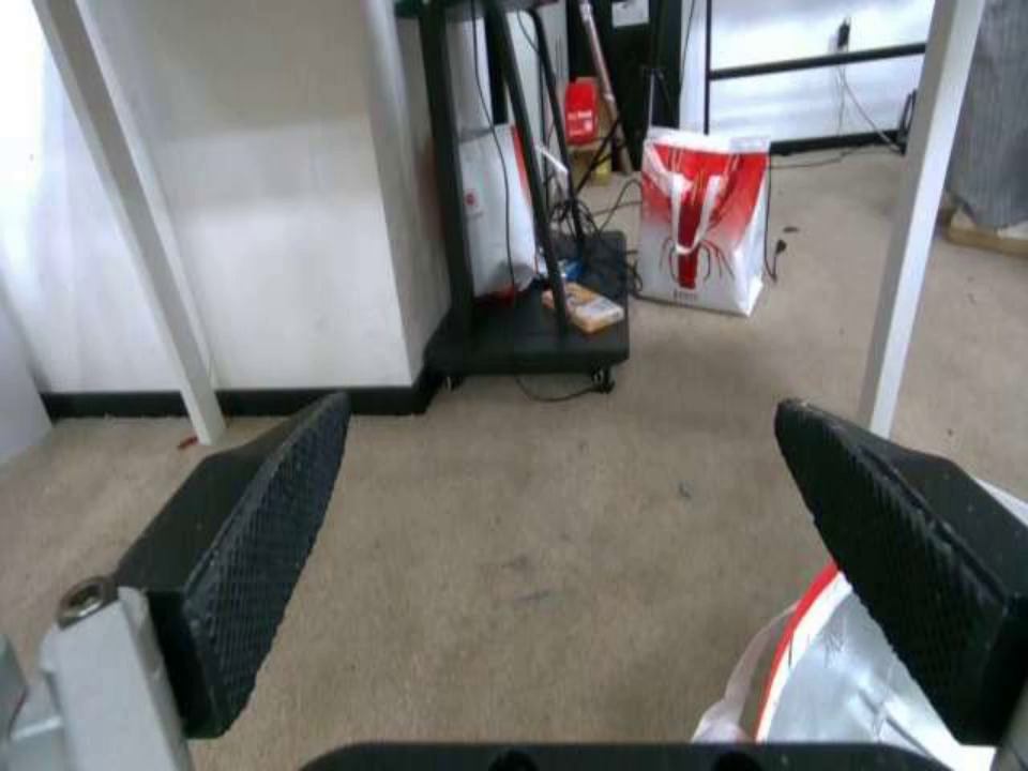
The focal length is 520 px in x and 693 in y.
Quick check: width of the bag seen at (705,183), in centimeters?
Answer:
27.6 centimeters, roughly.
